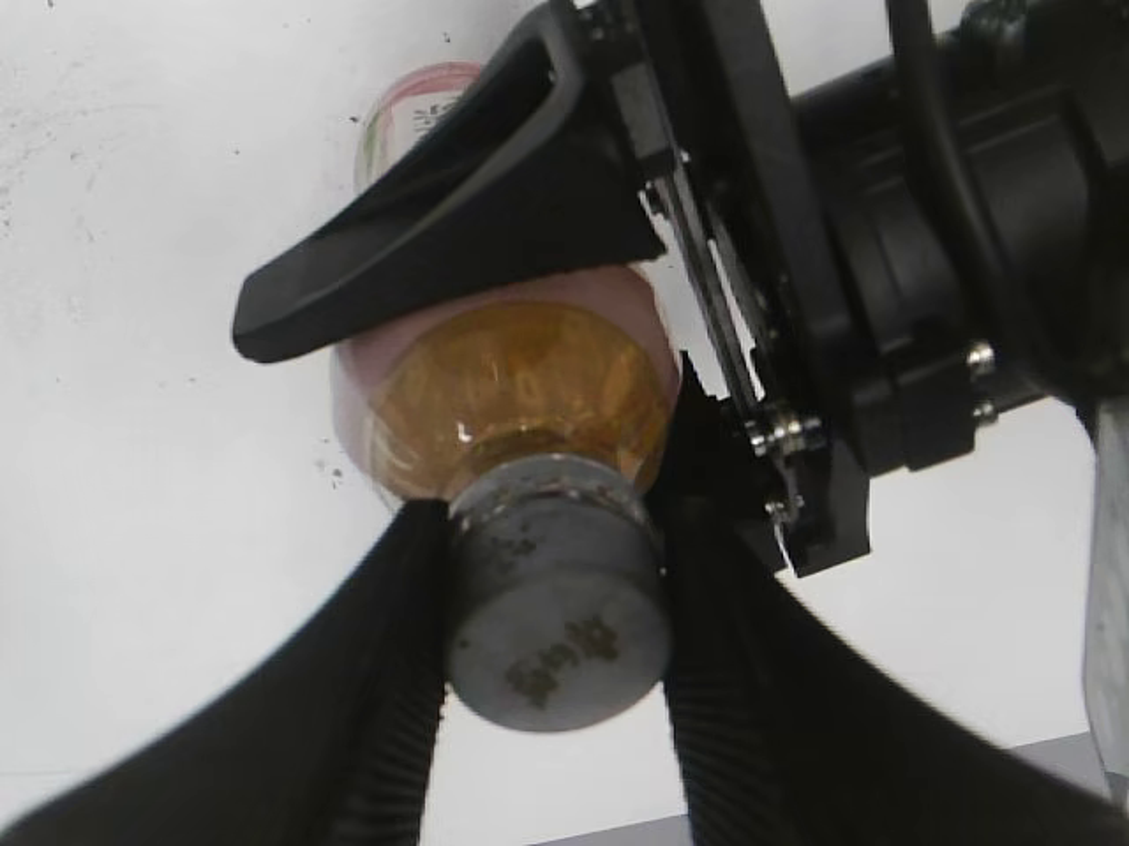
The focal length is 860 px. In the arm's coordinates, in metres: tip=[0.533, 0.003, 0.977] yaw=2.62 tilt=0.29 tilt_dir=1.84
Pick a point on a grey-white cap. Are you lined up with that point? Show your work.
Grey-white cap: at (560, 619)
Where the gripper would land: (560, 571)
Offset right in the image ≈ -0.005 m
Offset up in the image ≈ 0.012 m (measured in the arm's xy plane; from this camera angle, the point appears below the landing spot)
Image right, in the arm's axes = (cos(yaw), sin(yaw)) = (cos(2.62), sin(2.62)) = (-0.867, 0.498)
Image up, in the arm's axes = (-sin(yaw), cos(yaw)) = (-0.498, -0.867)
Move = offset right * image right + offset up * image up = -0.005 * (-0.867, 0.498) + 0.012 * (-0.498, -0.867) = (-0.002, -0.013) m
Target = tip + move = (0.533, 0.003) + (-0.002, -0.013) = (0.531, -0.010) m
Distance to move = sqrt((-0.002)^2 + (-0.013)^2) = 0.013 m
Lined up (within 0.02 m)? 0.013 < 0.02, so yes
